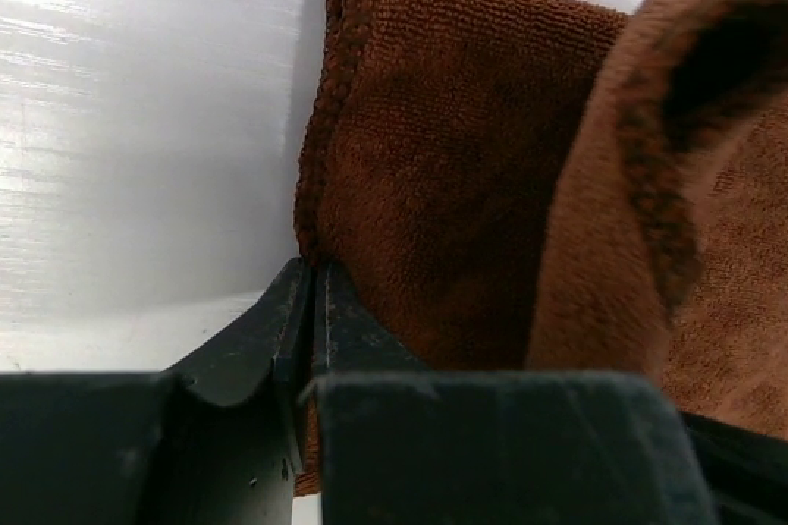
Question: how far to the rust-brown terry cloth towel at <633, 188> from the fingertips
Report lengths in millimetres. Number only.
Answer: 81

